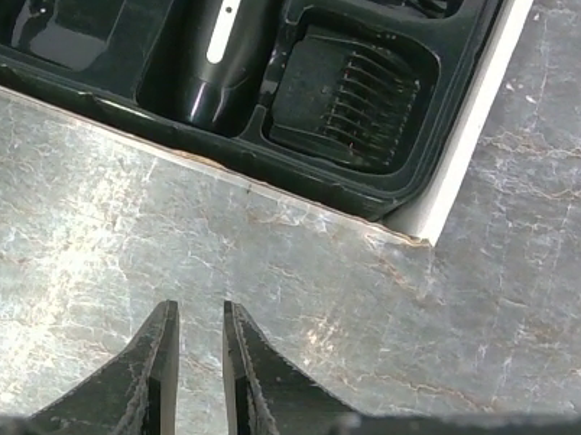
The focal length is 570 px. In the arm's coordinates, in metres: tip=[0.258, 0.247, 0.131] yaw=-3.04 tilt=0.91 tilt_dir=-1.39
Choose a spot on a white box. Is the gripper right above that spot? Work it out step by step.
White box: pixel (418, 221)
Spot straight below the gripper: (231, 292)
Offset right in the image: about 0.071 m
Offset up in the image: about 0.028 m
Image right, in the arm's axes = (cos(yaw), sin(yaw)) = (cos(-3.04), sin(-3.04)) = (-0.995, -0.101)
Image up, in the arm's axes = (-sin(yaw), cos(yaw)) = (0.101, -0.995)
Move = offset right * image right + offset up * image up = 0.071 * (-0.995, -0.101) + 0.028 * (0.101, -0.995) = (-0.068, -0.035) m
Target = tip + move = (0.258, 0.247) + (-0.068, -0.035) = (0.190, 0.212) m
Distance to move = sqrt((-0.068)^2 + (-0.035)^2) = 0.076 m
Lined up (within 0.02 m)? 0.076 >= 0.02, so no
